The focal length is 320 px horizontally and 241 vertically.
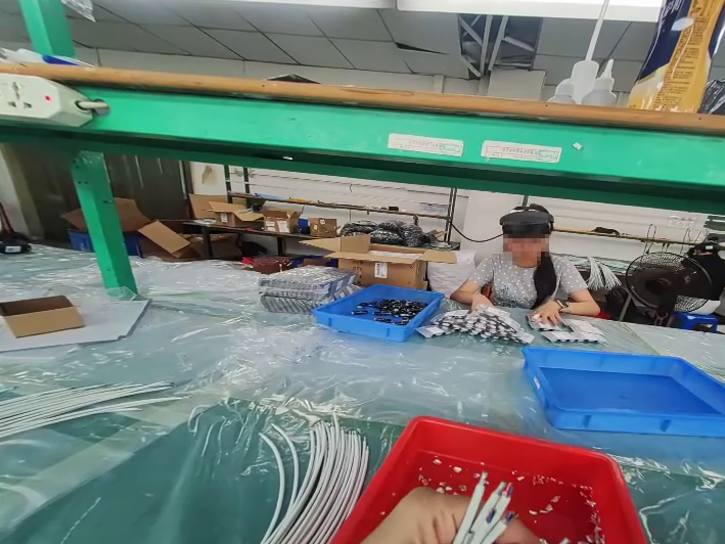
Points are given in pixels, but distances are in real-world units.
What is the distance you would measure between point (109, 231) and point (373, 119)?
86.9 cm

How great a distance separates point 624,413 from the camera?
363mm

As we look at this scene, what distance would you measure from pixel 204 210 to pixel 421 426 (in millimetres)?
3711

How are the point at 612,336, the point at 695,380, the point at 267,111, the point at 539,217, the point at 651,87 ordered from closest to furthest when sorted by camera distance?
the point at 651,87, the point at 267,111, the point at 695,380, the point at 612,336, the point at 539,217

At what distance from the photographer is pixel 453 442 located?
363 mm

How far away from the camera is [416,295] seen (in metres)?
1.072

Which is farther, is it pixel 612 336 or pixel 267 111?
pixel 612 336

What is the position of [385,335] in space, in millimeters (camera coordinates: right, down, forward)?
(56, 196, 755)

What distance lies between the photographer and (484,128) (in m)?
0.303

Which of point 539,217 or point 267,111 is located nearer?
point 267,111

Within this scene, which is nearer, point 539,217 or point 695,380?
point 695,380

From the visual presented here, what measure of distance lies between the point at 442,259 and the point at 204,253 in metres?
2.969

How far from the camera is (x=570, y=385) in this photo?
1.726 feet

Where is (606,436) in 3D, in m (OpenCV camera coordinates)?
(0.354, 0.327, 0.365)

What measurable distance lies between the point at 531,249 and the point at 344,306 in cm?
64.6

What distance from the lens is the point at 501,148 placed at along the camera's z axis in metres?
0.299

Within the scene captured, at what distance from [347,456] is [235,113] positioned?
52.1 cm

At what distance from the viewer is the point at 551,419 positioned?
414 millimetres

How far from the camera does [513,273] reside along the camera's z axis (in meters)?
1.123

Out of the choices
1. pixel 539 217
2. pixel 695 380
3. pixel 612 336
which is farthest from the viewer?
pixel 539 217

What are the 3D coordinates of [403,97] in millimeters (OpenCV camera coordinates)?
(42, -209, 315)

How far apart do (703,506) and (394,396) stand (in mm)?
437

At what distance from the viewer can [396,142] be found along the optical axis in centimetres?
34.1
